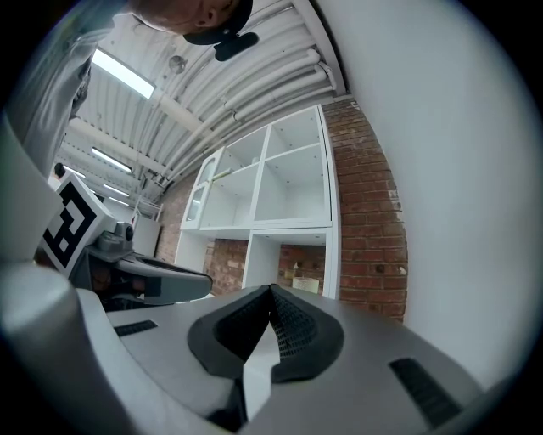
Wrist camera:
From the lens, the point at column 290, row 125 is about 63.7 cm away.
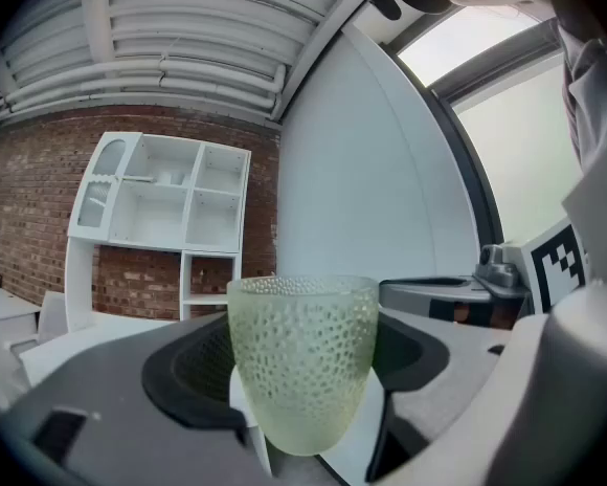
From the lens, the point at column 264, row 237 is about 119.1 cm away.
